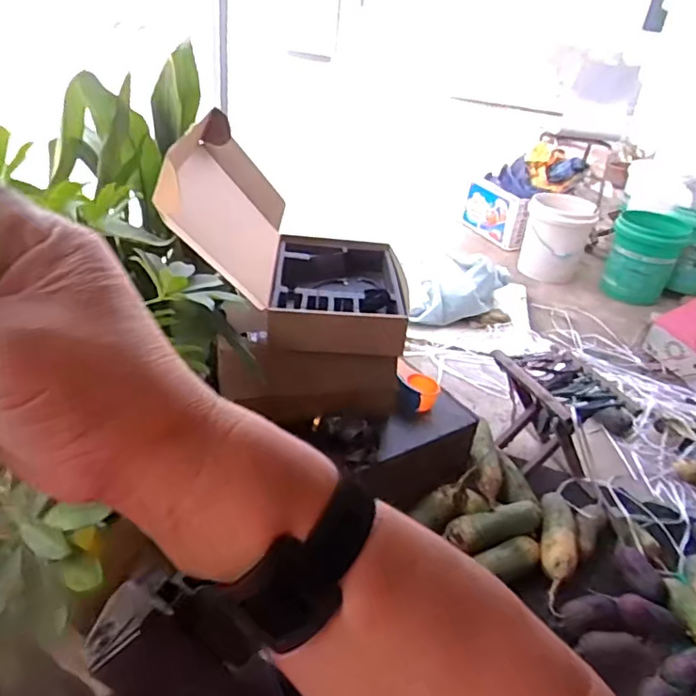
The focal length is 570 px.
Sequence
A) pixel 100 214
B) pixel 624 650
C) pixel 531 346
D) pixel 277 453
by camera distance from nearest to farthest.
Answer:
pixel 277 453 < pixel 100 214 < pixel 624 650 < pixel 531 346

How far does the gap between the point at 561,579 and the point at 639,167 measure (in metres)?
2.030

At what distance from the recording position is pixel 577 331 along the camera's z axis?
196.3 cm

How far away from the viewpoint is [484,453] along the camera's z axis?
127.4cm

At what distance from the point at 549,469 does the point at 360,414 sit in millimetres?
534

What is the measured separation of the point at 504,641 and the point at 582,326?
191.1 centimetres

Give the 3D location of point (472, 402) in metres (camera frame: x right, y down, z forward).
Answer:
(0.356, 0.155, 1.629)

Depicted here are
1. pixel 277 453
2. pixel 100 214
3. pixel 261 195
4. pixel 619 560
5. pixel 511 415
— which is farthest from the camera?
pixel 511 415

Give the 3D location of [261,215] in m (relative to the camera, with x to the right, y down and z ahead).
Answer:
(-0.186, -0.286, 1.234)

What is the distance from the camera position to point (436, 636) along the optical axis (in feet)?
0.754

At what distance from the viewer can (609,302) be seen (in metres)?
2.059

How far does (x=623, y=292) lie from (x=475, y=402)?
2.683ft

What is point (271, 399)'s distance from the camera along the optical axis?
3.325ft

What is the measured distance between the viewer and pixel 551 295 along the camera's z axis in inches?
84.04

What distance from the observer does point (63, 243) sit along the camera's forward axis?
0.615ft

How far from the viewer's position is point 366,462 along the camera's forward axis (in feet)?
3.570

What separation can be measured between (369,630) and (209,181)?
106.5 centimetres

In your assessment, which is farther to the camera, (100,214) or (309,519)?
(100,214)

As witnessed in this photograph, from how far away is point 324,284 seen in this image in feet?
4.229

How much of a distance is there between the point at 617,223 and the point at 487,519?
55.15 inches

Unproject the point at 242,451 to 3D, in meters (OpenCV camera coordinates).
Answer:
(-0.038, 0.037, 0.204)

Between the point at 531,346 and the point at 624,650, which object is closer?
the point at 624,650

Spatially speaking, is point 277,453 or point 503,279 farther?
point 503,279
